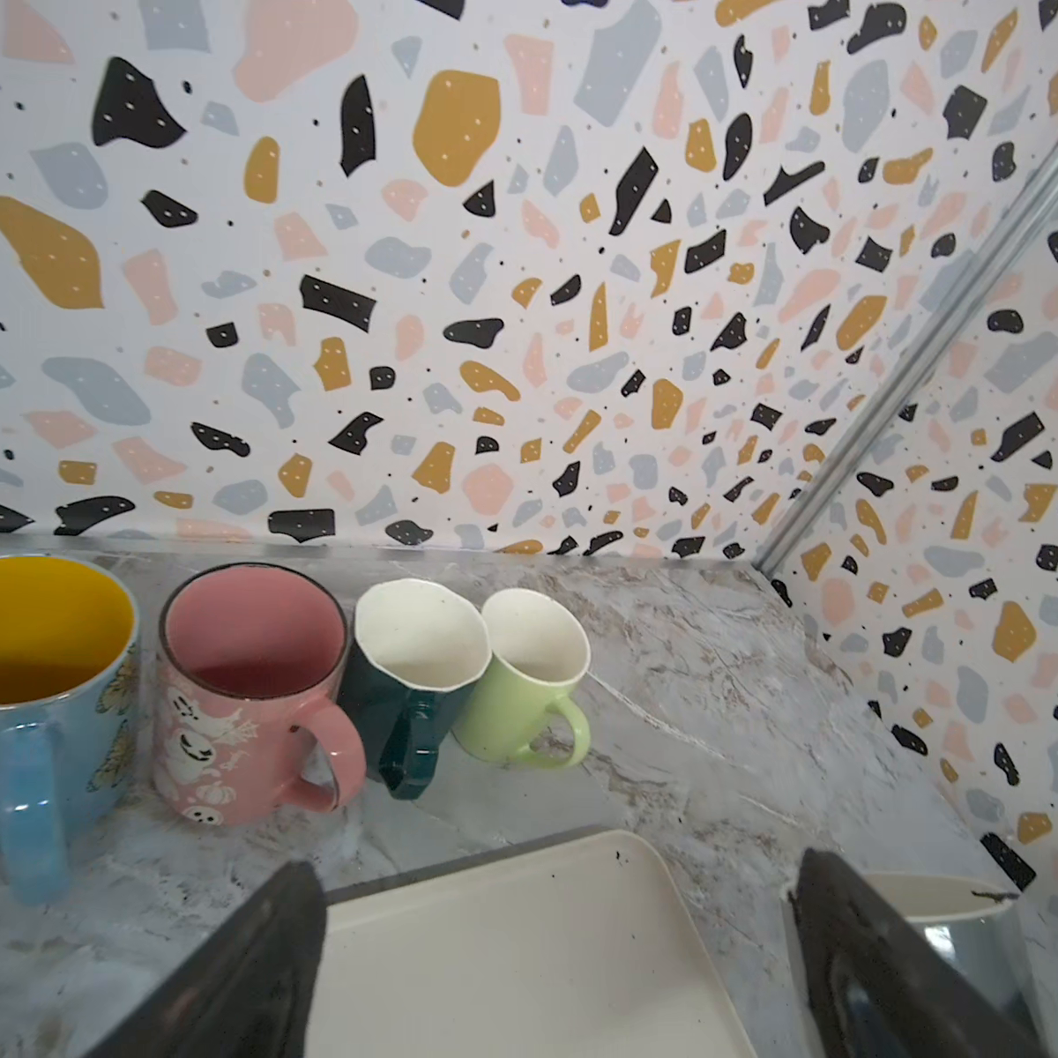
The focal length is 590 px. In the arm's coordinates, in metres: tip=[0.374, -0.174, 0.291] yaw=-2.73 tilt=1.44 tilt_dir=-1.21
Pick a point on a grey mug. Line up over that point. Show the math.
Grey mug: pixel (955, 924)
Spot straight below the gripper: below the image
Error right in the image ≈ 0.154 m
Error up in the image ≈ 0.042 m
Image right, in the arm's axes = (cos(yaw), sin(yaw)) = (cos(-2.73), sin(-2.73)) = (-0.916, -0.400)
Image up, in the arm's axes = (-sin(yaw), cos(yaw)) = (0.400, -0.916)
Move = error right × image right + error up × image up = 0.154 × (-0.916, -0.400) + 0.042 × (0.400, -0.916) = (-0.124, -0.100) m
Target = tip + move = (0.374, -0.174) + (-0.124, -0.100) = (0.250, -0.274) m
Distance to move = √((-0.124)² + (-0.100)²) = 0.159 m
Lined up before the move (within 0.02 m)? 0.159 ≥ 0.02, so no
